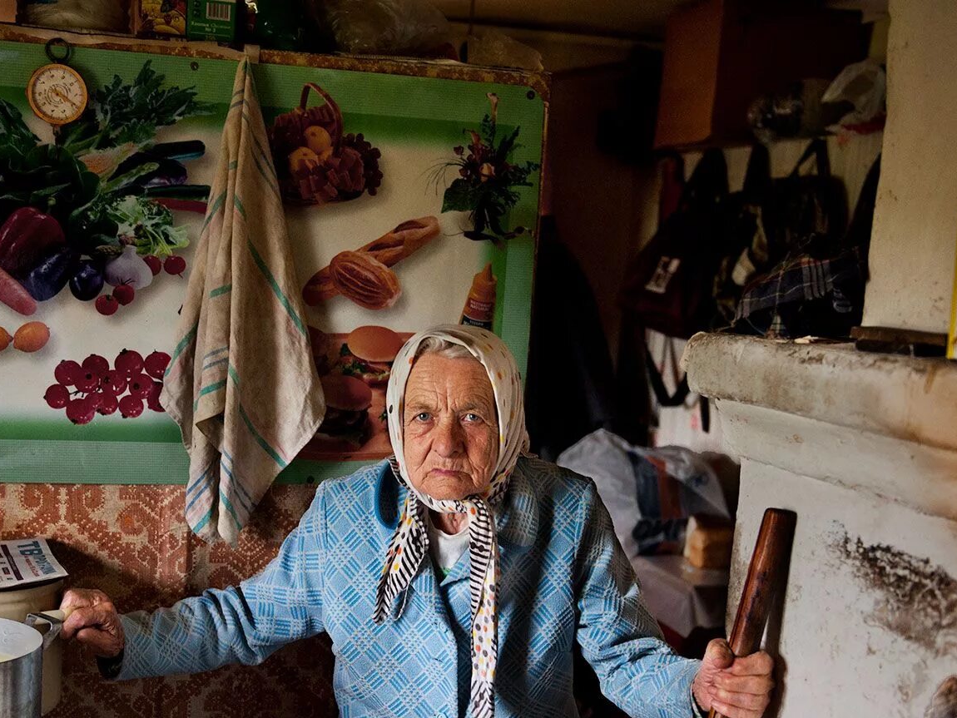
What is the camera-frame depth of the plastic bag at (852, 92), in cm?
306.4
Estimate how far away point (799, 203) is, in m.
3.44
